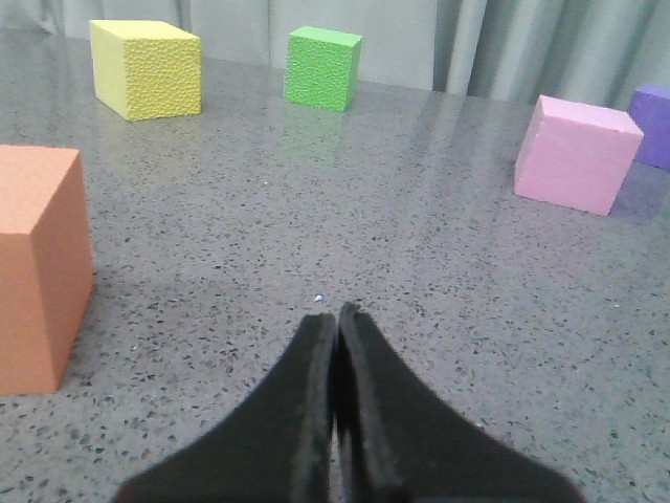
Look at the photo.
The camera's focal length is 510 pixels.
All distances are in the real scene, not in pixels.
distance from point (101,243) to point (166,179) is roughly 78 mm
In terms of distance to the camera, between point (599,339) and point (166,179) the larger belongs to point (166,179).
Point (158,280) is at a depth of 228 mm.
